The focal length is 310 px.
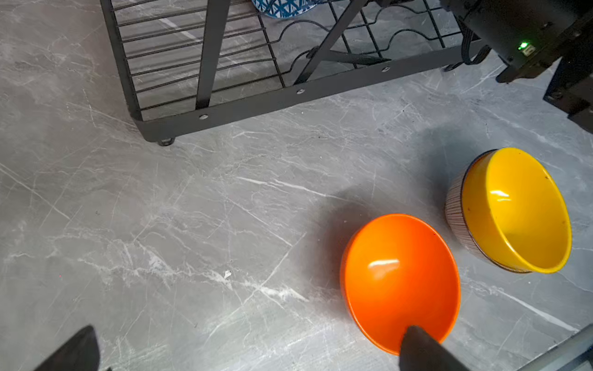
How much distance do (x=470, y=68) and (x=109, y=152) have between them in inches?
17.95

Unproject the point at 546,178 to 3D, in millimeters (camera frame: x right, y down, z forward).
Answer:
(247, -9, 353)

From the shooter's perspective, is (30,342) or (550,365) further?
(550,365)

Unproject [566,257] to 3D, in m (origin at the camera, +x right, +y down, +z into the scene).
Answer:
(0.243, 0.060, 0.329)

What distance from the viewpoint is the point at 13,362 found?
0.777 feet

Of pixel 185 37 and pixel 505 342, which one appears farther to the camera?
pixel 505 342

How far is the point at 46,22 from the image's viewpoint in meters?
0.28

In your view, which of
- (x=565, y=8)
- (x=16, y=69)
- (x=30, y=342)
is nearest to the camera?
(x=565, y=8)

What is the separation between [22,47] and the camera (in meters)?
0.27

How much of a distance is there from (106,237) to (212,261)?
0.10m

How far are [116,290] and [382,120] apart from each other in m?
0.33

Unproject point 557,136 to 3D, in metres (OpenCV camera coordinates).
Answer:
(0.340, -0.064, 0.463)

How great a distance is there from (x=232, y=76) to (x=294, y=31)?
95 millimetres

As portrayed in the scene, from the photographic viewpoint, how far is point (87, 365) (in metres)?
0.08

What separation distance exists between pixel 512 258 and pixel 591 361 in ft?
0.71

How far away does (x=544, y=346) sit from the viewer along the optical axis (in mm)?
397

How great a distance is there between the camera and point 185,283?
0.29 m

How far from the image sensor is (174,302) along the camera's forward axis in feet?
0.93

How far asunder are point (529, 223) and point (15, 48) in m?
0.55

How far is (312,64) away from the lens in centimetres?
26.1

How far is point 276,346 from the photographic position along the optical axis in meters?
0.31

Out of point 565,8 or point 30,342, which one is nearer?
point 565,8

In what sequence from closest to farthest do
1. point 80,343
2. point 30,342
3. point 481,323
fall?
1. point 80,343
2. point 30,342
3. point 481,323
